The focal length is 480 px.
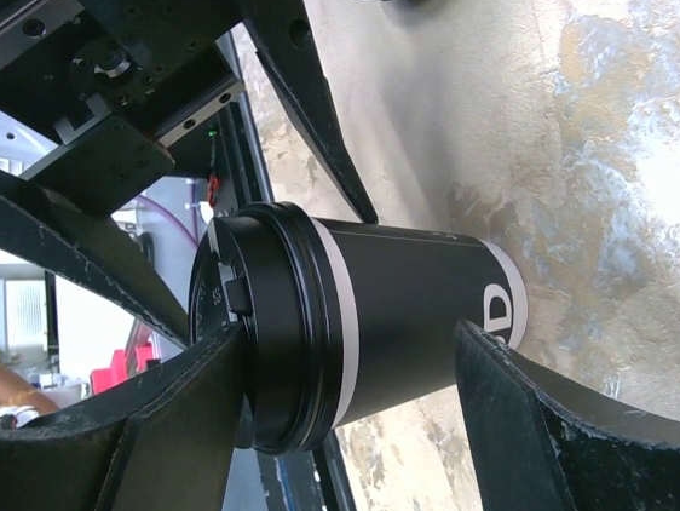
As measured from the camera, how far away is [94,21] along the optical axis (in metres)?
0.16

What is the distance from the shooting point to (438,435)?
24.7cm

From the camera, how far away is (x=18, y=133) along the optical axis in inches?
15.79

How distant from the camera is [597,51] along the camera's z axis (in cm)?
17.1

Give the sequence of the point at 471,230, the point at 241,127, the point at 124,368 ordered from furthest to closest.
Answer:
the point at 124,368 → the point at 241,127 → the point at 471,230

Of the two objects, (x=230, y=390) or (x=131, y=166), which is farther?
(x=131, y=166)

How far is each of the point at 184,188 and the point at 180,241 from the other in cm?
8.3

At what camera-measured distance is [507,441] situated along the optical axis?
0.10m

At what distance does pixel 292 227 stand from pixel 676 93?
129 mm

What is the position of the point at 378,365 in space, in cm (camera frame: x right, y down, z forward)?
(1.2, 3.3, 14.4)

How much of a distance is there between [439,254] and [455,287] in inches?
0.53

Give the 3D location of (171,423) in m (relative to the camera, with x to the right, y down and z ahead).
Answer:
(-0.031, 0.030, 0.086)

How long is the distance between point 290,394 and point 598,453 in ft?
0.29

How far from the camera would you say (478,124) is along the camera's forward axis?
221 millimetres

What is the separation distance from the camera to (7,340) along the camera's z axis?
83.99 inches

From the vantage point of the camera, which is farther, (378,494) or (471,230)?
(378,494)

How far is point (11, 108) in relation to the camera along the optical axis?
0.17 meters

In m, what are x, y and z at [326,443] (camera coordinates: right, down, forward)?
(-0.011, 0.145, 0.361)

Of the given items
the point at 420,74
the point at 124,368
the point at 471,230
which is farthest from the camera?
the point at 124,368

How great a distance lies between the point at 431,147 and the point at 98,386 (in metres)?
1.05

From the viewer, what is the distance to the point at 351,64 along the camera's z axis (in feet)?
1.02

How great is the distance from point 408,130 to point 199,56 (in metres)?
0.12
